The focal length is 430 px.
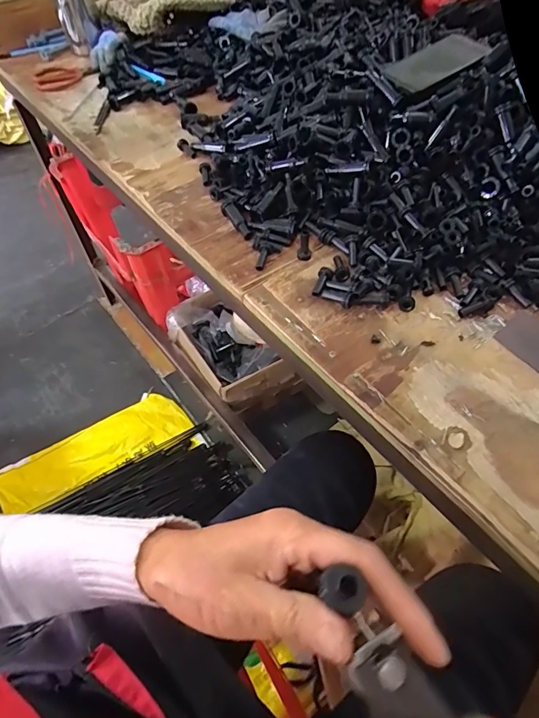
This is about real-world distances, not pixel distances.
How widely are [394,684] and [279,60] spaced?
0.90m

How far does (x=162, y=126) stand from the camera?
727 millimetres

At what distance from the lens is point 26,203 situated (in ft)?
5.80

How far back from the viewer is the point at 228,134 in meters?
0.66

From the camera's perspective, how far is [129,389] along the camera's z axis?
1256mm

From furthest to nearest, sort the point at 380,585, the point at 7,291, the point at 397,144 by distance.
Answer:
the point at 7,291 → the point at 397,144 → the point at 380,585

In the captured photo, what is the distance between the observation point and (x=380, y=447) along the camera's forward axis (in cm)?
45.2

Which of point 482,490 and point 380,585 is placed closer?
point 380,585

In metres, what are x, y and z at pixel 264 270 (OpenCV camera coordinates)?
(-0.006, -0.109, 0.526)

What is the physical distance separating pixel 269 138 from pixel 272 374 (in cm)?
57.9

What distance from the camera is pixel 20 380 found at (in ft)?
4.23

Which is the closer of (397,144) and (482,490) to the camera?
(482,490)

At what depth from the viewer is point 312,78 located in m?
0.68

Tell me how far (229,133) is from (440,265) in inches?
15.24

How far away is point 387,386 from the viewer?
1.420ft

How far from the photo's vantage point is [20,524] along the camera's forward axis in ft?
0.98

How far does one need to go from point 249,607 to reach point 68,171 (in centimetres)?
112.1

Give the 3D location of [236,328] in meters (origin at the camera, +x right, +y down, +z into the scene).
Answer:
(-0.088, -0.083, 1.149)

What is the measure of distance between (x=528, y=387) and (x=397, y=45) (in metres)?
0.54

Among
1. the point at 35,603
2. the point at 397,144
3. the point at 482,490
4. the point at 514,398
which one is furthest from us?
the point at 397,144

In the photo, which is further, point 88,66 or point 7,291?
point 7,291

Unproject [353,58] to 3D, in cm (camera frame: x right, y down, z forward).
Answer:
(12.8, -46.0, 65.3)

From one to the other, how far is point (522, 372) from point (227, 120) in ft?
1.90
